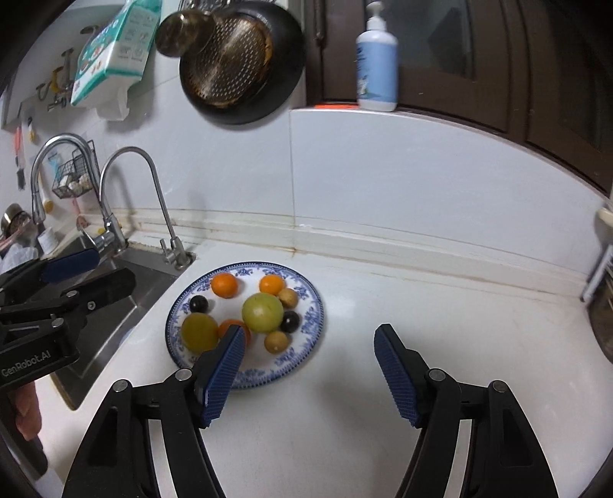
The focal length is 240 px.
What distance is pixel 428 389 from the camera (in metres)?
0.068

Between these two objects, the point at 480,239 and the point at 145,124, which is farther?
the point at 145,124

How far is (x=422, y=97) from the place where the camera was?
0.278 metres

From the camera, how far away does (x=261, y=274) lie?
0.368 meters

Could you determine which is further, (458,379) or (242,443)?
(458,379)

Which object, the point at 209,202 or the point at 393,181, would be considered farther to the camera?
the point at 209,202

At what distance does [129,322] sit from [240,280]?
0.678ft

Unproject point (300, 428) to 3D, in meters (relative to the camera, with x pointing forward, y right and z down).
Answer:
(0.192, -0.009, 0.161)

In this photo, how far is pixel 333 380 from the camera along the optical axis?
23.7cm

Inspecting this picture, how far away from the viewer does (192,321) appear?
0.245 meters

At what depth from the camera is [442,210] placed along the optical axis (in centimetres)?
32.1

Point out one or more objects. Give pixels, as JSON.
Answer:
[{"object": "hanging pan", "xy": [238, 61]}, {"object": "soap bottle", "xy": [377, 57]}]

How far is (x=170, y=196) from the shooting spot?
46.2cm

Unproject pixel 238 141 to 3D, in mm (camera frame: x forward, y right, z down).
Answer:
(347, -118, -207)

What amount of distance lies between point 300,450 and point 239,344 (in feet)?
0.514

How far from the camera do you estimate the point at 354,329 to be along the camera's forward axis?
0.958 feet

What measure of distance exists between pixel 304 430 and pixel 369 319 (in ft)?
0.548

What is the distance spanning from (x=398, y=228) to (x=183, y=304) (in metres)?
0.354
